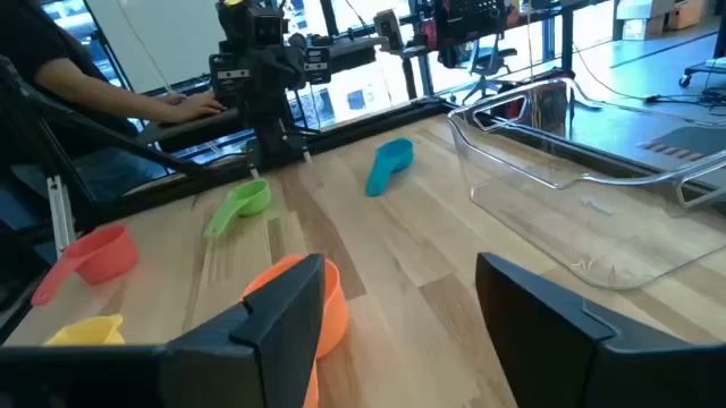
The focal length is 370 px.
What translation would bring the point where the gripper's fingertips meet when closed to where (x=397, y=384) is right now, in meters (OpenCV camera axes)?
(0.010, 0.112, 0.156)

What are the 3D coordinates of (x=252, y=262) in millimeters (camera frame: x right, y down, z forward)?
(-145, 71, 453)

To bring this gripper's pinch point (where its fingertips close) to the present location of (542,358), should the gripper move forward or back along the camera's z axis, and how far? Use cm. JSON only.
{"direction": "back", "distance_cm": 3.7}

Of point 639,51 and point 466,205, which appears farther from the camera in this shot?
point 639,51

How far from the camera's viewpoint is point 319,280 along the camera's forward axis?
9.2cm

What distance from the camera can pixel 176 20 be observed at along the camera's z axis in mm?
2679

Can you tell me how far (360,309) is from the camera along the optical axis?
34.0 cm

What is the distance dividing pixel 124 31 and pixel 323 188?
2.985 meters

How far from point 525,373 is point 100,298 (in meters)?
0.537

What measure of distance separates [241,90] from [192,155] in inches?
21.63

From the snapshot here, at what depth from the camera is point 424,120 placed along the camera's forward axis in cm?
78.7

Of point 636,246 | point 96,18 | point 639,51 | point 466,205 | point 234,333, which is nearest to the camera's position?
point 234,333

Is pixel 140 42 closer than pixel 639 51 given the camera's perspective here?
Yes

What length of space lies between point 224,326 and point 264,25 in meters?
0.570

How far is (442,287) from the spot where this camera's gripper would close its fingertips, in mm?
247

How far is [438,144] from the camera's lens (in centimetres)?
65.3

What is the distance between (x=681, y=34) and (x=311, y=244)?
191.18 inches

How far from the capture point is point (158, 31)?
8.838ft

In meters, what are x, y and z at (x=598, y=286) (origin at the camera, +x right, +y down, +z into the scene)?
(0.189, 0.067, 0.300)

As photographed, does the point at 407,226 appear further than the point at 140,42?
No

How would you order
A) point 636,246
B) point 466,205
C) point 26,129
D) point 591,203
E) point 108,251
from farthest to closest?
point 26,129 → point 108,251 → point 466,205 → point 591,203 → point 636,246

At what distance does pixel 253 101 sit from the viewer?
0.662 metres

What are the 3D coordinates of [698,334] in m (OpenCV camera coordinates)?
(0.222, 0.088, 0.246)

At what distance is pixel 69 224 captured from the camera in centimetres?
62.1

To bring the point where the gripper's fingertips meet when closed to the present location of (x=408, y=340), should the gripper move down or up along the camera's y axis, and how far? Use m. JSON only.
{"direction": "down", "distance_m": 0.091}

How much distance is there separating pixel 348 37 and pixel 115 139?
0.923m

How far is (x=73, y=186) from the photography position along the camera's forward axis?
65.1 cm
